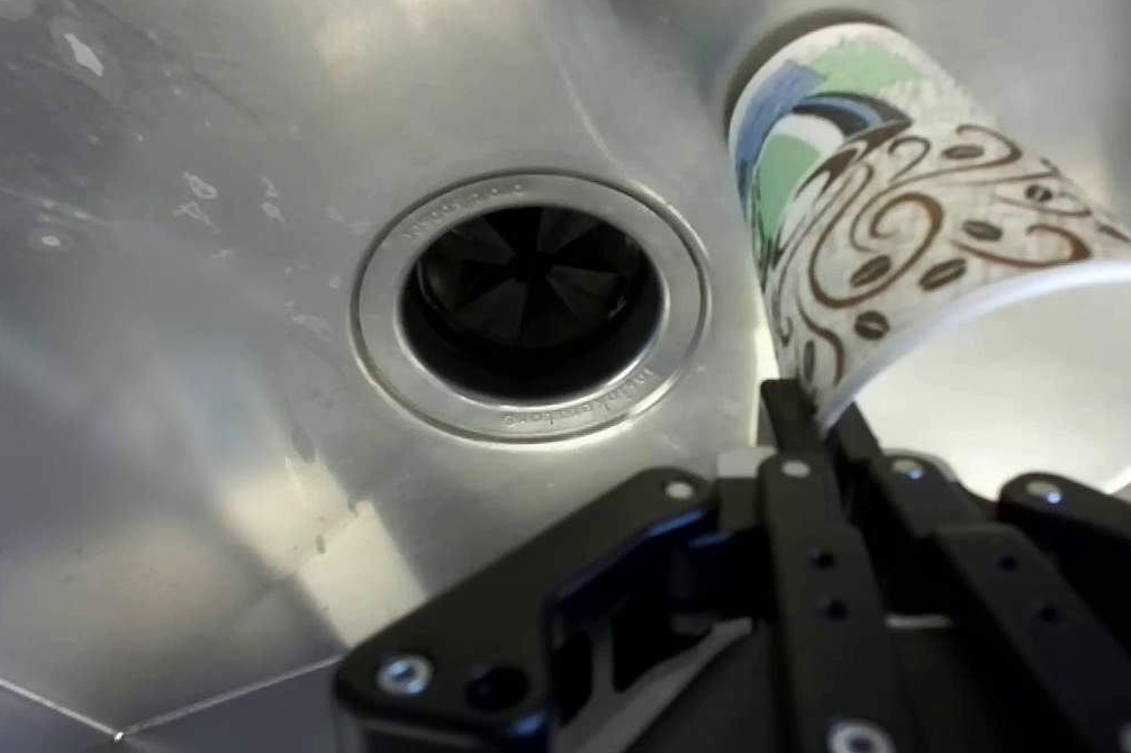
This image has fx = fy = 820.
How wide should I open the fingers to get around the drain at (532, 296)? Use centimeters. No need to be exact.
12
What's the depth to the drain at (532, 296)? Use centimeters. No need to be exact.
31
